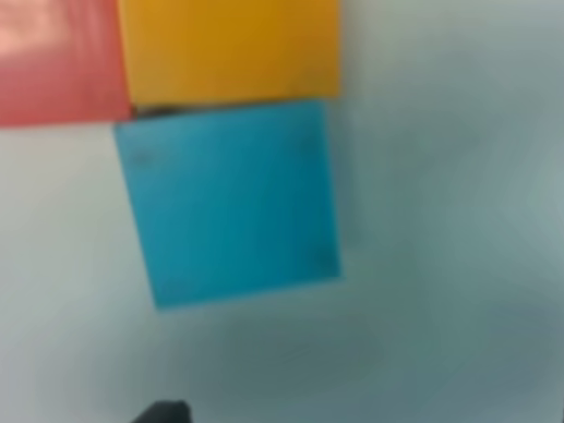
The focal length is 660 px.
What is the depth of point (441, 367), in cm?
19.9
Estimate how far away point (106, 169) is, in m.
0.163
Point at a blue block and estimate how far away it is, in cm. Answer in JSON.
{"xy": [229, 185], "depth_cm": 12.9}
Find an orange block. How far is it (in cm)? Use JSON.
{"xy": [195, 51], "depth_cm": 12.0}
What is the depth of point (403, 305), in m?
0.190
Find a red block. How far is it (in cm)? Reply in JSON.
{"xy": [59, 44], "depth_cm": 11.7}
